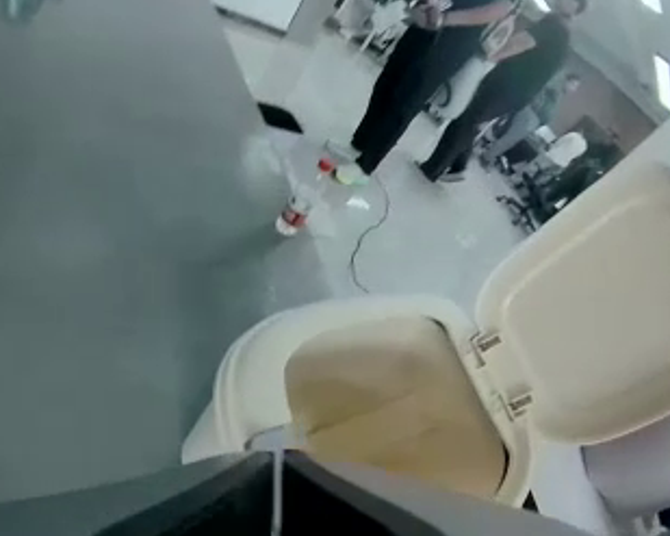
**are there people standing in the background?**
yes, there are

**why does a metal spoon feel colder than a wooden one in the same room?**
metal conducts heat away from your hand faster than wood does.

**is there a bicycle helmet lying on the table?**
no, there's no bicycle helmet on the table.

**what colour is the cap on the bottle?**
the bottle's cap is red.

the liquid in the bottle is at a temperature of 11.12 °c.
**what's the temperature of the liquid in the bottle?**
11.12 °c

**checking depth order, point x=465, y=226 or the hinge at x=508, y=372 nearer the camera?**
The hinge at x=508, y=372.

